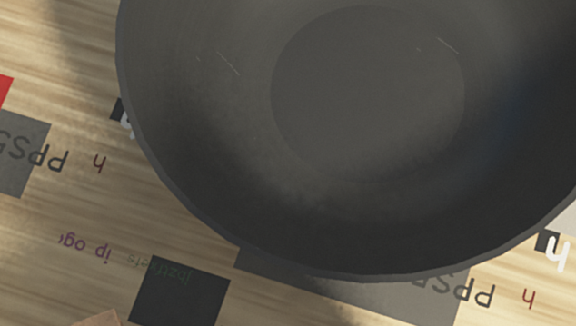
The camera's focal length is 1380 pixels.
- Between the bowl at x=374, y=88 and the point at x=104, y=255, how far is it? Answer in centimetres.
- 13.0 centimetres
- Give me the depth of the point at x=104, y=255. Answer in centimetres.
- 55.2 centimetres
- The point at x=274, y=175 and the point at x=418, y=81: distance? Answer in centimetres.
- 7.3 centimetres
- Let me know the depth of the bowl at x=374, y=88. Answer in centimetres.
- 57.1 centimetres
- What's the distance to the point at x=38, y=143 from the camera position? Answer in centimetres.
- 56.9 centimetres
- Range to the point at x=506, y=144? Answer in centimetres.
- 55.3 centimetres
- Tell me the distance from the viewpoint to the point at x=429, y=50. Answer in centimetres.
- 57.7 centimetres
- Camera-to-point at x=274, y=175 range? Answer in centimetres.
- 55.6 centimetres
